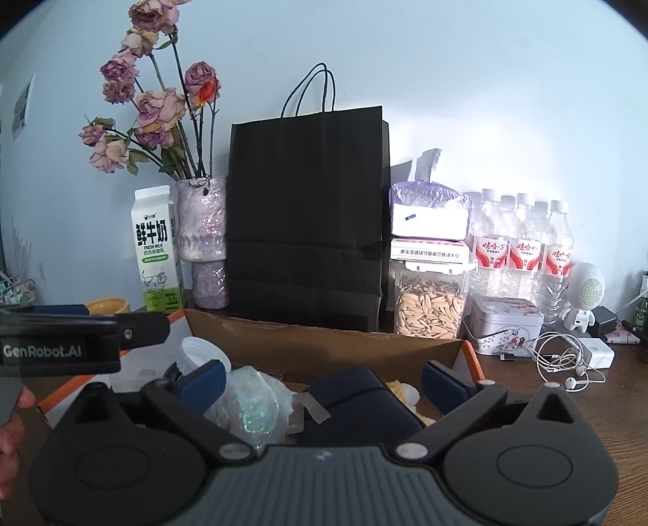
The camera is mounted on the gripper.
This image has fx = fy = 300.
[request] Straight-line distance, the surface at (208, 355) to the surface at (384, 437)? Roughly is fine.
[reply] 5 inches.
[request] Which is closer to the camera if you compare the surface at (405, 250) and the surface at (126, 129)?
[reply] The surface at (405, 250).
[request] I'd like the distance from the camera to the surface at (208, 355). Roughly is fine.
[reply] 8 inches.
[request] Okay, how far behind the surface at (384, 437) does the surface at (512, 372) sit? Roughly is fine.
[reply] 8 inches.
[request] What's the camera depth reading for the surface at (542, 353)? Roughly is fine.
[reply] 14 inches.
